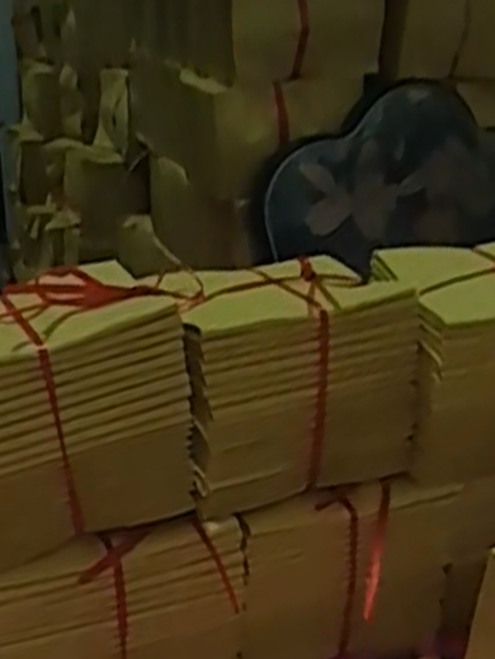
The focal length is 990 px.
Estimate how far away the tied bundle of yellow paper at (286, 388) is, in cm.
67.6
